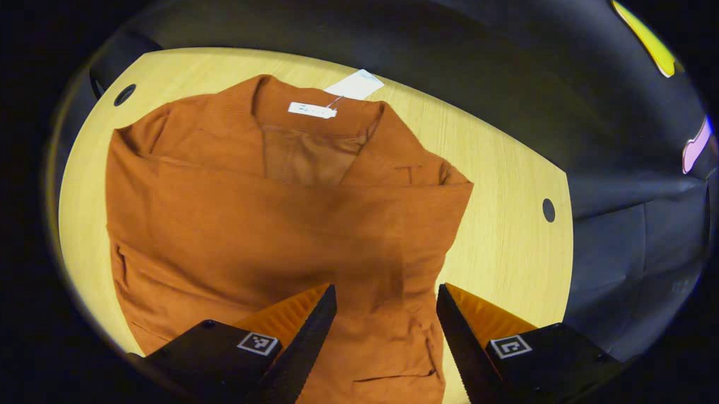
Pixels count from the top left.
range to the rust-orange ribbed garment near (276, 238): 20.3 centimeters
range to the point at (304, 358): 8.0 centimeters
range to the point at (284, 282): 19.4 centimeters
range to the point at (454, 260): 25.4 centimeters
